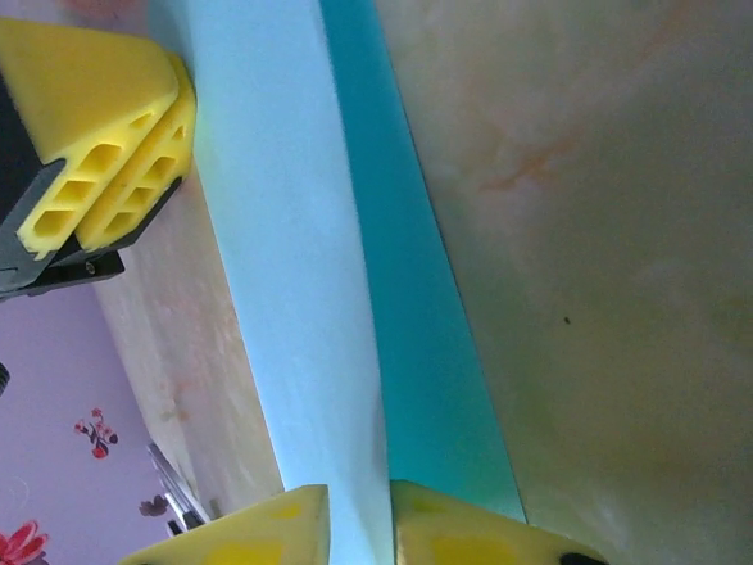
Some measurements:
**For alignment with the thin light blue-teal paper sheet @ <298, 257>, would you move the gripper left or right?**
left

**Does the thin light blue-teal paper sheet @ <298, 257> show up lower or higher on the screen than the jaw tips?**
higher

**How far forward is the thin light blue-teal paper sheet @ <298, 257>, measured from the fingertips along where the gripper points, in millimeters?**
42

